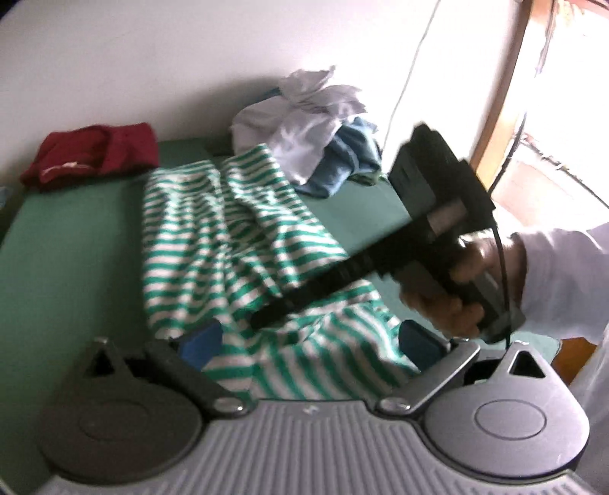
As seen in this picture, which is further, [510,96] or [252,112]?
[510,96]

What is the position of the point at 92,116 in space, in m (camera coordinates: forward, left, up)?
(0.442, 0.508, 0.321)

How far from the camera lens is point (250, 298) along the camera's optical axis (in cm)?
26.6

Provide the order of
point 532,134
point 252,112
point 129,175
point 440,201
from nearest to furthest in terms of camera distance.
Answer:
point 440,201 < point 129,175 < point 252,112 < point 532,134

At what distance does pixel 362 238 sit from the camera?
0.430 meters

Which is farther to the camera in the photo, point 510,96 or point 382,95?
point 510,96

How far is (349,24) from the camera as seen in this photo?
0.603 m

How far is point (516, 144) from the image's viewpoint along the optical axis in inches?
51.98

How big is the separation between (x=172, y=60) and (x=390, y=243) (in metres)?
0.649

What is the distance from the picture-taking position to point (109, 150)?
15.23 inches

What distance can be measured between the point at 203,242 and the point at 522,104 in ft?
5.910

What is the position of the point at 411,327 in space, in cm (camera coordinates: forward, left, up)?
(13.0, -4.8, -3.5)

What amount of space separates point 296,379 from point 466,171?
0.193 meters

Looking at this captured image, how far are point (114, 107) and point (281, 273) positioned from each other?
57.9 cm

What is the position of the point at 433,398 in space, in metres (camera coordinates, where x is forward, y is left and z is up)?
(0.067, -0.034, -0.040)

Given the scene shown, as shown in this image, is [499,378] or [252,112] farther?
[252,112]

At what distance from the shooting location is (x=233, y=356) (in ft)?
0.639

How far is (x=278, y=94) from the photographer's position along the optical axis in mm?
609

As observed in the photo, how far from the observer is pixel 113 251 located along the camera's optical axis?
29.1cm

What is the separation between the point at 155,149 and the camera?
0.446 m

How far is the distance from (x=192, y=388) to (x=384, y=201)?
53.4 centimetres

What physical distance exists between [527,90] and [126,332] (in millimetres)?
1967

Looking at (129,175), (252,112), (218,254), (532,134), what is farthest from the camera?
(532,134)
